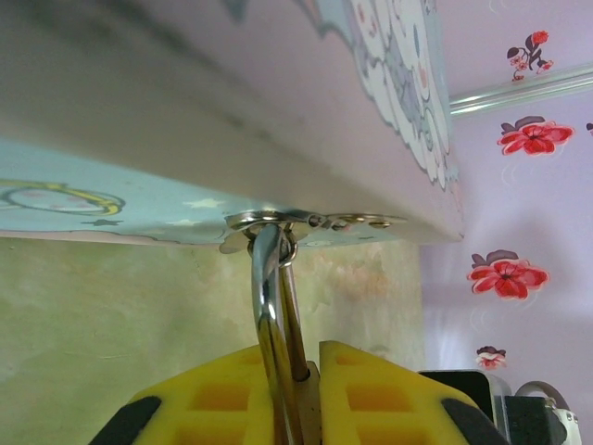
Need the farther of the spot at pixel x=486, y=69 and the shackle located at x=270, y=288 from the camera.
the spot at pixel x=486, y=69
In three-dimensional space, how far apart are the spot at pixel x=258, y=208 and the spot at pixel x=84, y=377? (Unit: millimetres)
62 millimetres
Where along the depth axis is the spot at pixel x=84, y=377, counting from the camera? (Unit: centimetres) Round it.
9 centimetres
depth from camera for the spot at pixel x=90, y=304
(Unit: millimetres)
89 millimetres
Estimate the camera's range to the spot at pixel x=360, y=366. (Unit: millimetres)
75 millimetres
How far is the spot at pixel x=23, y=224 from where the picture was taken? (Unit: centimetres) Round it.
7 centimetres
